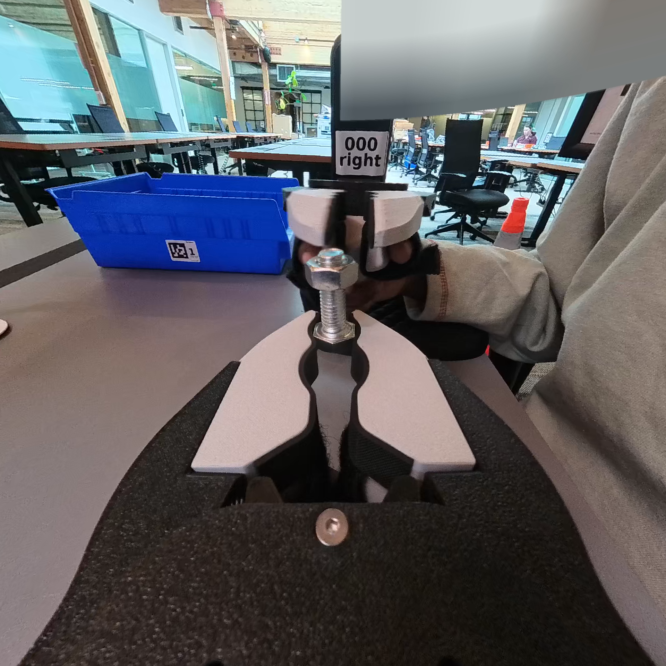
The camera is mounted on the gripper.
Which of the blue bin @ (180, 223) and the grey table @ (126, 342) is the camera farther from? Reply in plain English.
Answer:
Ranking the blue bin @ (180, 223) and the grey table @ (126, 342) by depth, the farther comes out as the blue bin.
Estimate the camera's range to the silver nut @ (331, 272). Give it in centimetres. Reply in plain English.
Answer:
The z-distance from the camera to the silver nut @ (331, 272) is 9.2 cm.
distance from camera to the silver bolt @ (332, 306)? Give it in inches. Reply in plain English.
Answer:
Measured from the camera, the silver bolt @ (332, 306) is 4.0 in away.
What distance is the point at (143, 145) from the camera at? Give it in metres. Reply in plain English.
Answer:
The point at (143, 145) lies at roughly 2.536 m from the camera.
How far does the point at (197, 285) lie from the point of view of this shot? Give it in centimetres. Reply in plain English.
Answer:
The range from the camera to the point at (197, 285) is 37.2 cm.
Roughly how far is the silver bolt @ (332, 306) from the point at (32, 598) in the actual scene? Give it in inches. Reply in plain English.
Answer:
The Euclidean distance from the silver bolt @ (332, 306) to the point at (32, 598) measures 7.2 in.
